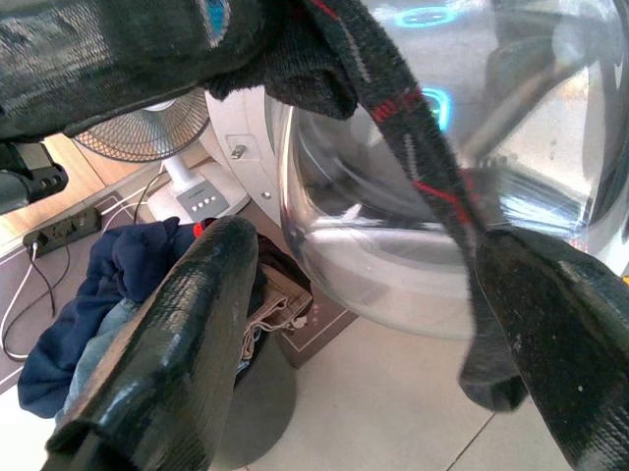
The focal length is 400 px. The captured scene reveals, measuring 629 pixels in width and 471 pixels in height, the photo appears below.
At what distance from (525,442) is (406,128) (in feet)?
2.124

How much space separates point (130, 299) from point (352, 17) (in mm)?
432

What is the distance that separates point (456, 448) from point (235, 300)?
641mm

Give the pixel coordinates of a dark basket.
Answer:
(265,393)

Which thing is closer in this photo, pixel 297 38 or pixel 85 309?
pixel 297 38

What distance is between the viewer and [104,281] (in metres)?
0.485

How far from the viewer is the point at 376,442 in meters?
0.621

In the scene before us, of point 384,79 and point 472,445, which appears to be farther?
point 472,445

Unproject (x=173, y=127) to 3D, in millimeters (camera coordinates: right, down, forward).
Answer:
(-282, -202, 788)

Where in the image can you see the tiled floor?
(392,401)

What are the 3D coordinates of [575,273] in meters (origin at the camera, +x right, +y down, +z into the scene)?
(0.044, 0.007, 0.068)

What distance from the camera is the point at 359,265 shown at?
31.8 centimetres

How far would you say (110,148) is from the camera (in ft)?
2.508

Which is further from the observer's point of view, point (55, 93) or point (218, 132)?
point (218, 132)

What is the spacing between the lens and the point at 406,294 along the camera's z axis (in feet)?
1.067

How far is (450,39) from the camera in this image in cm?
23.9

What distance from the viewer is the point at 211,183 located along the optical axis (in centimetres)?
103.7

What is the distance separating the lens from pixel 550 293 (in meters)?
0.070

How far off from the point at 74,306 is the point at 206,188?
0.585 metres
